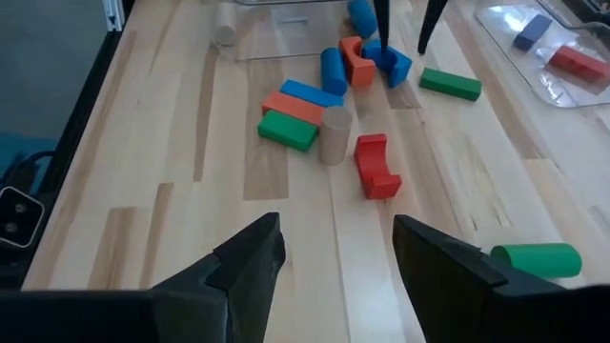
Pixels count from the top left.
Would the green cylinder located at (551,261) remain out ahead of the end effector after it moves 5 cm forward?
Yep.
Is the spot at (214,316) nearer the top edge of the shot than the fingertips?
Nope.
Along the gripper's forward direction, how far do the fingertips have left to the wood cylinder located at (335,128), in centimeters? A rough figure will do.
About 19 cm.
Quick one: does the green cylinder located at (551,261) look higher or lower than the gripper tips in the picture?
Lower.
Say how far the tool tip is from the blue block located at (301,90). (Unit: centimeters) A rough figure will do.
About 29 cm.
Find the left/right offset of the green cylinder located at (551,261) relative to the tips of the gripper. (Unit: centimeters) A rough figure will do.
19 cm right.
